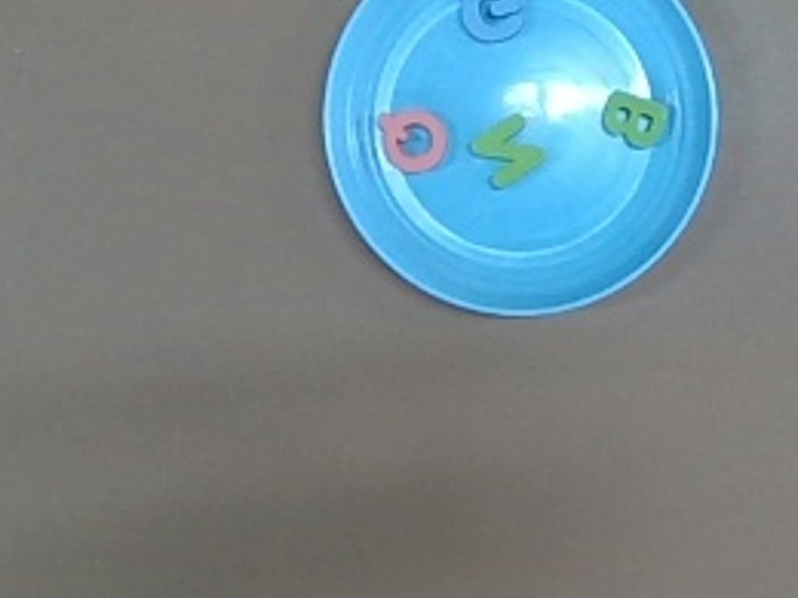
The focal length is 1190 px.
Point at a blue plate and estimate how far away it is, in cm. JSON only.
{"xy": [523, 84], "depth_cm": 61.7}
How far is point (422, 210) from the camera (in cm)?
61.6
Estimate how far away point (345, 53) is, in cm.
60.1
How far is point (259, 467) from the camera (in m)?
0.627
